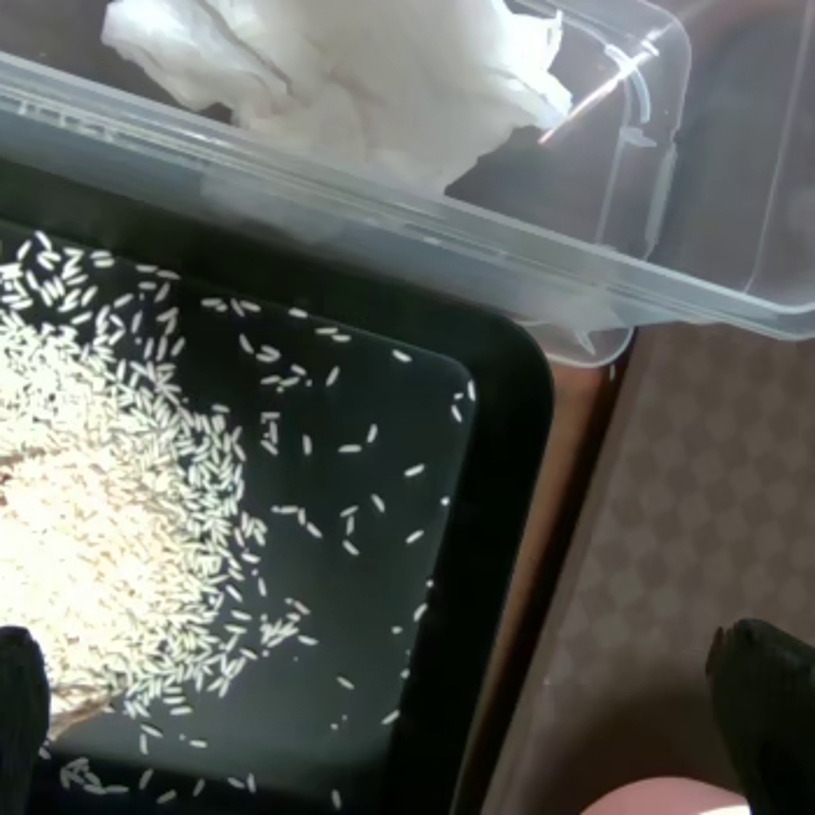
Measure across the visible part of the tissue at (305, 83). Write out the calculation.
Actual span ≈ 12.8 cm
Edge pixels: (161, 83), (560, 83)
Span in the image = 560 - 161 = 399 px
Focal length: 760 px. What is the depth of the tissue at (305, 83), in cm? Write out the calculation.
Distance = focal length × actual span / span in the image = 760 × 12.8 / 399 = 24.4 cm
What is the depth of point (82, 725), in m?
0.237
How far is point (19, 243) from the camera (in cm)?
23.7
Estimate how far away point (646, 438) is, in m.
0.284
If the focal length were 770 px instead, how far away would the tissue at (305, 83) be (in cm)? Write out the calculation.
Distance = focal length × actual span / span in the image = 770 × 12.8 / 399 = 24.7 cm
